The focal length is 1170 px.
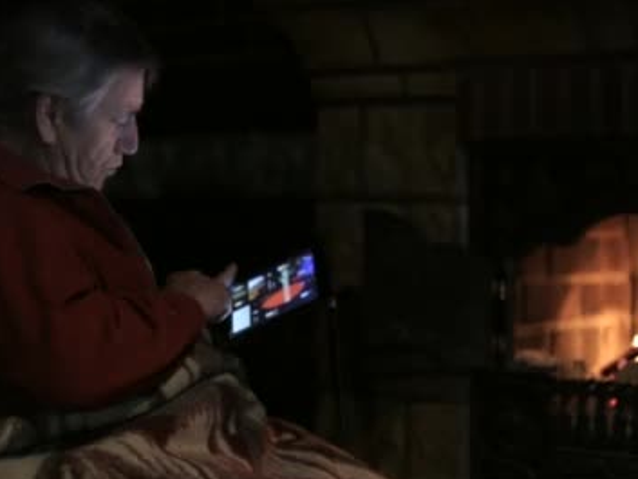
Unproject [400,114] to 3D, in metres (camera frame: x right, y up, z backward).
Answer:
(0.19, 0.29, -2.74)

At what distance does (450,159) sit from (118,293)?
5.43ft

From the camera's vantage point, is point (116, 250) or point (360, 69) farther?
point (360, 69)

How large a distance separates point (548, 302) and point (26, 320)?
1940 millimetres

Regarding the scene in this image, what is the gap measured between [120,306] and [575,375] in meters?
1.82

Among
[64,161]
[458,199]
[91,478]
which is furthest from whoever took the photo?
[458,199]

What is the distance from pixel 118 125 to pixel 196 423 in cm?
34

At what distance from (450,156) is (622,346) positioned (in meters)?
0.62

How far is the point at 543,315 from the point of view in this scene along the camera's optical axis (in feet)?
9.17

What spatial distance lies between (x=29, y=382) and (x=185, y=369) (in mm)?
176

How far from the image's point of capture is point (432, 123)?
2.70m

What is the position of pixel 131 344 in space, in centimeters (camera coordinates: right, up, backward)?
(-17, -10, -108)

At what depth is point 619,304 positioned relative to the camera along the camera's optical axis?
2768mm

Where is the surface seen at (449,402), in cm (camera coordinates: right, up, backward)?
(30, -38, -273)

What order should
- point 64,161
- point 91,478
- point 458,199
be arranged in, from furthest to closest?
point 458,199 → point 64,161 → point 91,478

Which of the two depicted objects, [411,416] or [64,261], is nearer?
[64,261]

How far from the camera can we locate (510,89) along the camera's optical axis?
2.58 m

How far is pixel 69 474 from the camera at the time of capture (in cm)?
105

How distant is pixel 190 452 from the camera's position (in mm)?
1107

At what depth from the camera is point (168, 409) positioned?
3.71ft

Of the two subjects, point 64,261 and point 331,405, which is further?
point 331,405

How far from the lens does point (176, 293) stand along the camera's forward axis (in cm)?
118

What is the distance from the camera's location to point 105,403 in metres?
1.08
